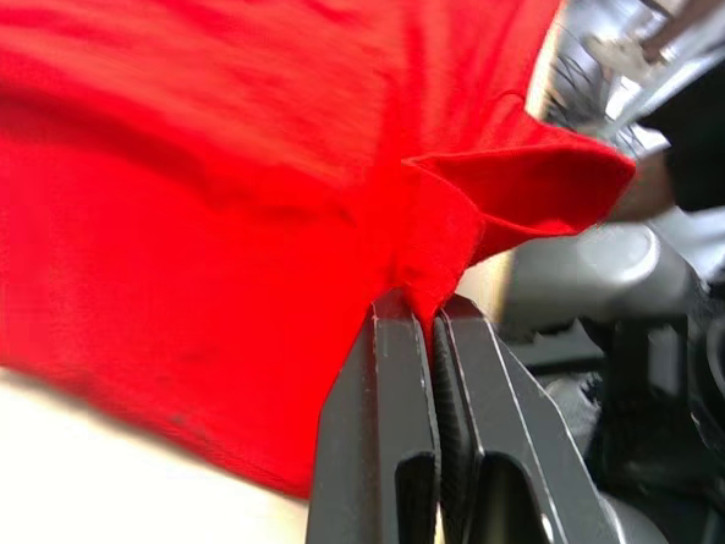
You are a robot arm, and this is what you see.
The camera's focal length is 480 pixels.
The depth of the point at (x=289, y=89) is 189mm.
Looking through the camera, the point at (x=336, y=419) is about 63mm away.
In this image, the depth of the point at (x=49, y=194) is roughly 149mm.
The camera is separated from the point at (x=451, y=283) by 80mm.
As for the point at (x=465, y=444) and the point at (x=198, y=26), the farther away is the point at (x=198, y=26).
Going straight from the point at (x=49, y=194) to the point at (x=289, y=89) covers 93mm.
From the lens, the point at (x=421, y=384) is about 65mm away.
